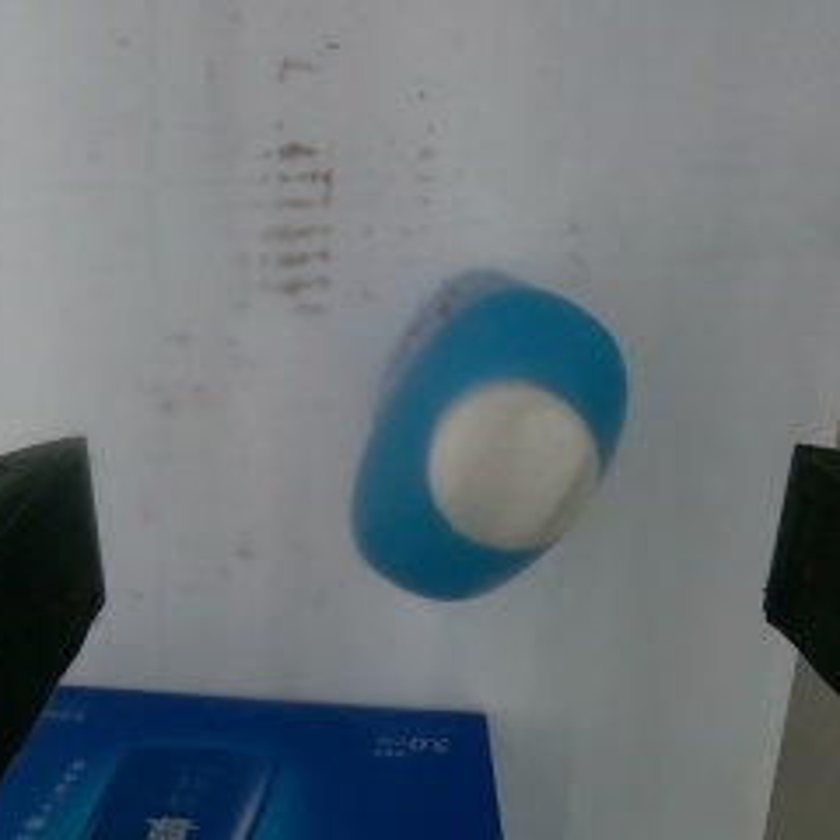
How long do you think the bottle is, in millimeters? Answer: 79
What's the distance from my viewpoint to the bottle, in millimeters? Answer: 145
